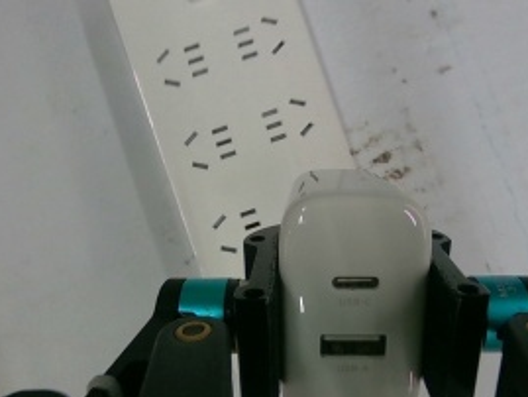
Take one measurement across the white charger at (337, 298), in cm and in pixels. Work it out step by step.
Physical size ≈ 2.8 cm
Edges: (283, 298), (424, 298)
Size in pixels = 424 − 283 = 141 px
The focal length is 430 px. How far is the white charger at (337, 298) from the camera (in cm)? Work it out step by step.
Depth = focal length × physical size ÷ size in pixels = 430 × 2.8 ÷ 141 = 8.5 cm
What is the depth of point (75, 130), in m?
0.230
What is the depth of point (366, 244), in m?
0.083
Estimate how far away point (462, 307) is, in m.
0.076
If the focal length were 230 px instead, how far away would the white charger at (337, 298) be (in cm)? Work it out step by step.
Depth = focal length × physical size ÷ size in pixels = 230 × 2.8 ÷ 141 = 4.6 cm
